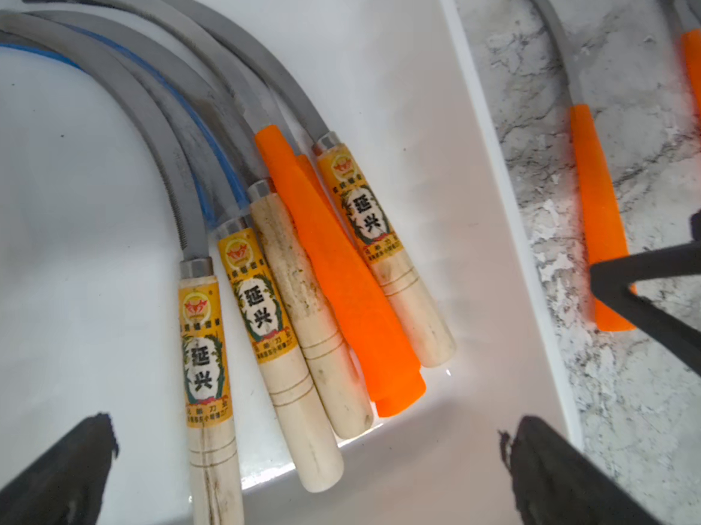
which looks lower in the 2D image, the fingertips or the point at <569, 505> The point at <569, 505>.
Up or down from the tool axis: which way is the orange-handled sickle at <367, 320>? Down.
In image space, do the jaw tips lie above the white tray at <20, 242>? No.
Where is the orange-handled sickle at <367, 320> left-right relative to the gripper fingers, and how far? Right by 3.3 cm.
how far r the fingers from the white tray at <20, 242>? 18.7 cm.
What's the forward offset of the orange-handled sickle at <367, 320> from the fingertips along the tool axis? 9.5 cm.
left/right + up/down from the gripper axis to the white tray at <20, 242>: Left by 14.5 cm; down by 2.2 cm.
